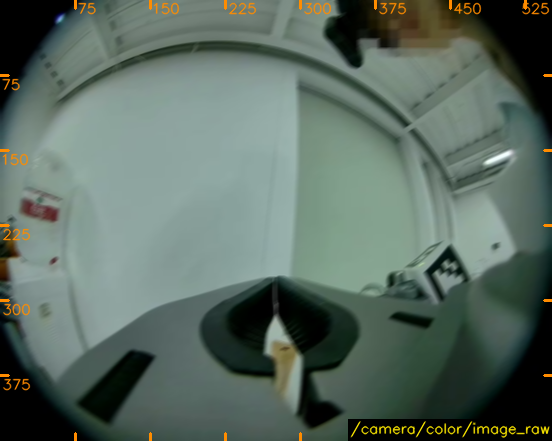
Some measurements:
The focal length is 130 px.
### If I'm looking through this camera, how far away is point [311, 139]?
~726 mm

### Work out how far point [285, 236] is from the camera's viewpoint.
~418 mm

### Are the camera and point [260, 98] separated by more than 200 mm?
yes

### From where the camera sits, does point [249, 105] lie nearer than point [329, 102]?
yes

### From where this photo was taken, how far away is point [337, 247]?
~618 mm

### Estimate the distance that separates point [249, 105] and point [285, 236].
~626 mm

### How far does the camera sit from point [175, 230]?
~344 mm

